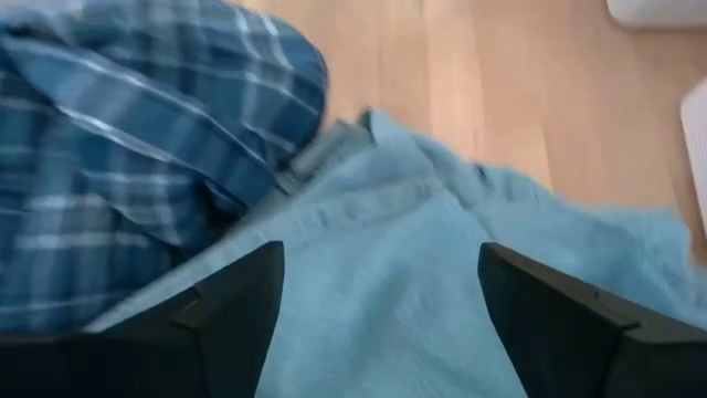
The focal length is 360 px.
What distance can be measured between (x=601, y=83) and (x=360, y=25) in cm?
22.7

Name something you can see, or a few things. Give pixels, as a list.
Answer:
- plaid (122, 144)

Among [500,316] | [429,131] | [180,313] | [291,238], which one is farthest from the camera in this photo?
[429,131]

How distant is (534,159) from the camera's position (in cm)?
29.4

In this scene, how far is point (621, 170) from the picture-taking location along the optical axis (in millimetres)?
285

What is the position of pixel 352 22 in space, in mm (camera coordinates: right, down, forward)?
(1, -179, 358)

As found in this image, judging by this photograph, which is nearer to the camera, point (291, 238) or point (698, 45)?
point (291, 238)

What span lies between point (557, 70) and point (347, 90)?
190 mm

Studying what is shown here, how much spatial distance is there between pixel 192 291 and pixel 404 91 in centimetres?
29.3

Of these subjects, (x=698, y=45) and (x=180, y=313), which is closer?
(x=180, y=313)

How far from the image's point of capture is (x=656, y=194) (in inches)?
10.88

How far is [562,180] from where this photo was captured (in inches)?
11.27

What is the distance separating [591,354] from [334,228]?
0.171 metres

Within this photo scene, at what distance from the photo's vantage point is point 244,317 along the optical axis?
7.4 centimetres

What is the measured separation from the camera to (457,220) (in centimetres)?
22.9

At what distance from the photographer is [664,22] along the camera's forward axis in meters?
0.319

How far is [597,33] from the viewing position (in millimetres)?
327

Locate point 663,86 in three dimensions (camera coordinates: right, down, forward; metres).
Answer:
(0.268, -0.097, 0.304)
